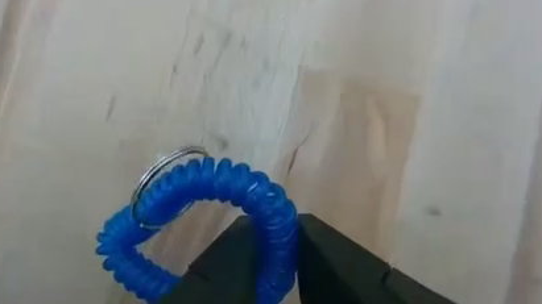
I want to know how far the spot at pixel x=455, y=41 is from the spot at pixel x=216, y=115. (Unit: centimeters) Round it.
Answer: roughly 9cm
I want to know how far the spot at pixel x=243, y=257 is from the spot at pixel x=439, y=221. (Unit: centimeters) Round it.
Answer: roughly 9cm
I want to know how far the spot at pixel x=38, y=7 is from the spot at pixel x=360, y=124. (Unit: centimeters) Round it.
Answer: roughly 12cm
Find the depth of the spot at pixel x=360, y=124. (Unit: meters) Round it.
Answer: roughly 0.15m
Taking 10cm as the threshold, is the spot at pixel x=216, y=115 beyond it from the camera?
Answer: yes
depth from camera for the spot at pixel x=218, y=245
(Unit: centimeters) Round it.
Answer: roughly 8cm
